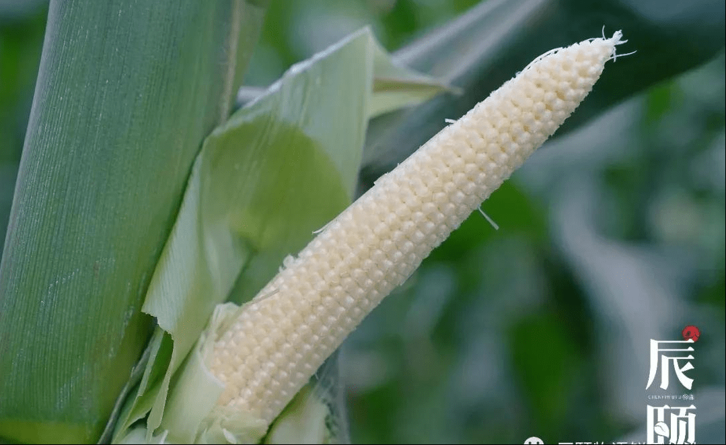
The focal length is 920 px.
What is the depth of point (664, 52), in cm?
27.3
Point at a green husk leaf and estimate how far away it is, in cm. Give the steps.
Location: (264, 205)
Edge pixels: (121, 435), (368, 31)
Apparent size = √((368 − 121)² + (435 − 31)²) = 474 px
True size ≈ 12.4 cm
Depth = focal length × true size / apparent size = 920 × 12.4 / 474 = 24.1 cm
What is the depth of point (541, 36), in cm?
27.3
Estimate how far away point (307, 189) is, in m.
0.243
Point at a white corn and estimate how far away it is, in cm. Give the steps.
Location: (393, 231)
Edge pixels: (219, 402), (619, 34)
Apparent size = √((619 − 219)² + (402 − 34)²) = 544 px
True size ≈ 12.4 cm
Depth = focal length × true size / apparent size = 920 × 12.4 / 544 = 21.0 cm
